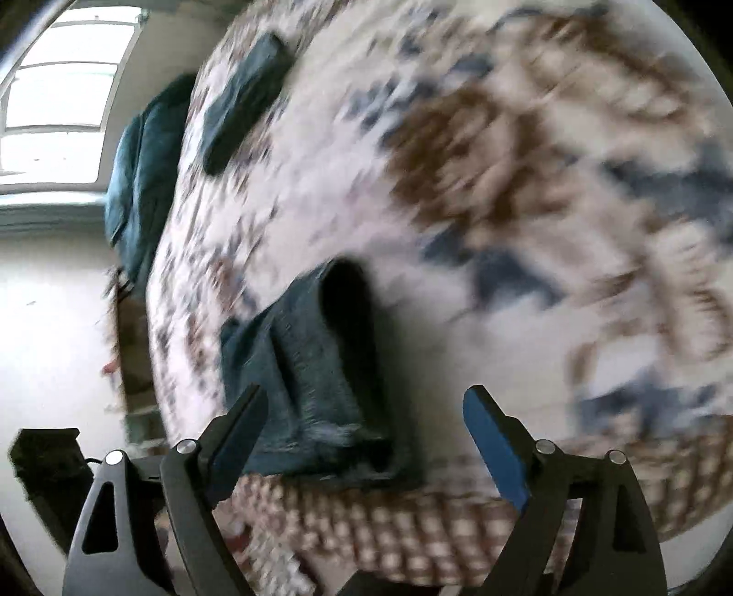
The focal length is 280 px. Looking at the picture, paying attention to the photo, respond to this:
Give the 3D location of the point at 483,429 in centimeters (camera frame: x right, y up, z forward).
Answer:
(4.0, -4.0, 8.2)

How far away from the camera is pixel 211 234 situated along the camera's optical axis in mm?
474

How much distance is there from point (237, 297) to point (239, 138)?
303mm

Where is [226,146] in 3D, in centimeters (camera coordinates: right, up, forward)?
(-26.5, 31.6, 42.6)

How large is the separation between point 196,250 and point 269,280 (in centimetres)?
33.7

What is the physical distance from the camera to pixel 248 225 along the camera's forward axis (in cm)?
37.7

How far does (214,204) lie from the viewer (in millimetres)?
474

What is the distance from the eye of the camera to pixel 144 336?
5.484 ft

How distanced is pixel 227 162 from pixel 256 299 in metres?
0.32

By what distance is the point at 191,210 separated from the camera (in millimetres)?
589

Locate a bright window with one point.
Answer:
(59, 92)

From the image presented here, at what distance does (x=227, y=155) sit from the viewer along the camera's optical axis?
1.440ft

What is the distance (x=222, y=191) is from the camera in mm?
448

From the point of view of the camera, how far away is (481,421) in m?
0.09

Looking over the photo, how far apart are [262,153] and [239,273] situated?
185 millimetres
